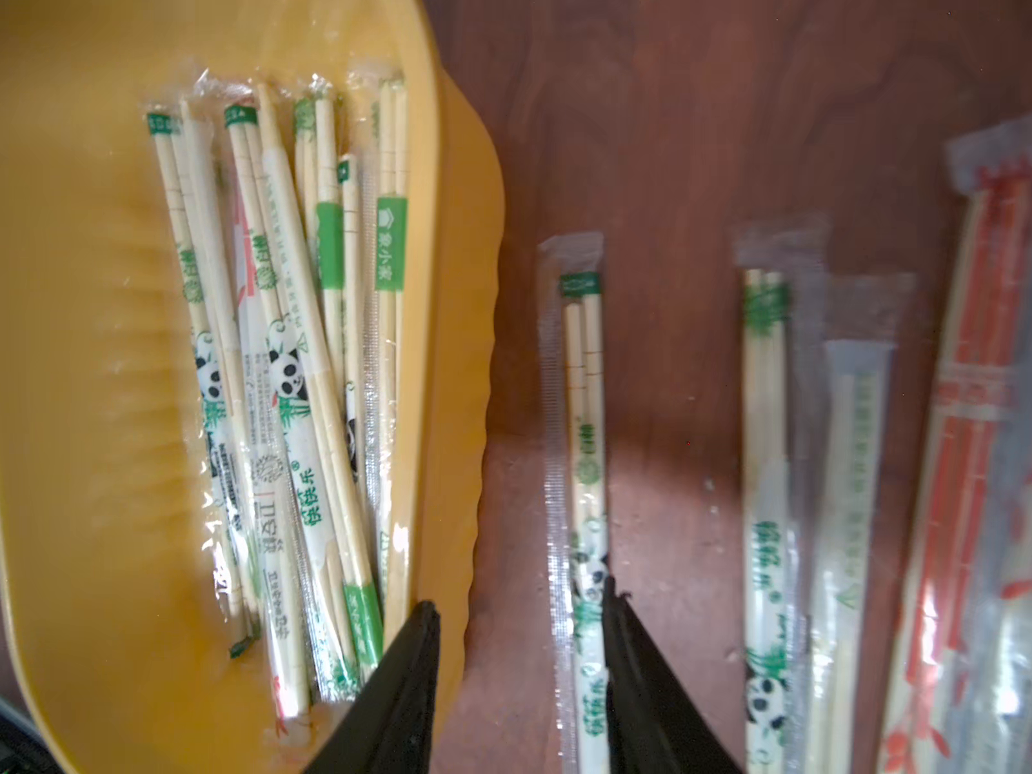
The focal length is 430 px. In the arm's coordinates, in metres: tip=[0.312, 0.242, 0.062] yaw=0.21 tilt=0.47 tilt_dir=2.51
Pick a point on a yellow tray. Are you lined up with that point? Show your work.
Yellow tray: at (139, 700)
Where the gripper would land: (578, 537)
Gap right in the image ≈ -0.160 m
Gap up in the image ≈ -0.071 m
Image right, in the arm's axes = (cos(yaw), sin(yaw)) = (cos(0.21), sin(0.21)) = (0.978, 0.208)
Image up, in the arm's axes = (-sin(yaw), cos(yaw)) = (-0.208, 0.978)
Move = gap right · image right + gap up · image up = -0.160 · (0.978, 0.208) + (-0.071) · (-0.208, 0.978) = (-0.142, -0.103) m
Target = tip + move = (0.312, 0.242) + (-0.142, -0.103) = (0.170, 0.139) m
Distance to move = √((-0.142)² + (-0.103)²) = 0.175 m
Lined up (within 0.02 m)? 0.175 ≥ 0.02, so no
